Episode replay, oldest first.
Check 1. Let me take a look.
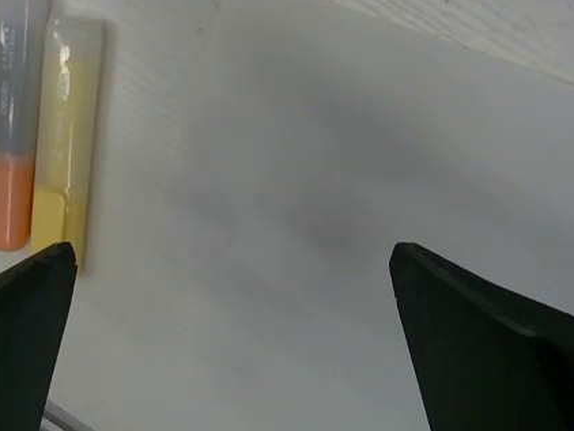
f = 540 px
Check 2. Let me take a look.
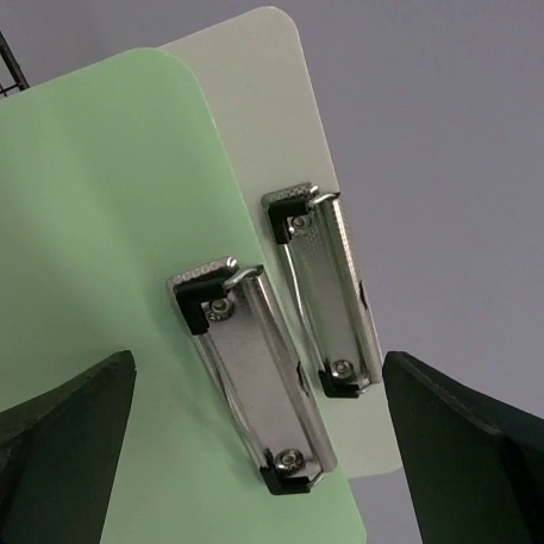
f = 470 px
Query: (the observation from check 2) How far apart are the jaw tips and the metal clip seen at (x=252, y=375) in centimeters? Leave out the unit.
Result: 0.5
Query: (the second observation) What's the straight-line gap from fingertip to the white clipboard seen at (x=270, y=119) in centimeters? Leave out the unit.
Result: 8.3
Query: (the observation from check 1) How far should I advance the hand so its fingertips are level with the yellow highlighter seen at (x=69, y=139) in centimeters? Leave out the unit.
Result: 8.0
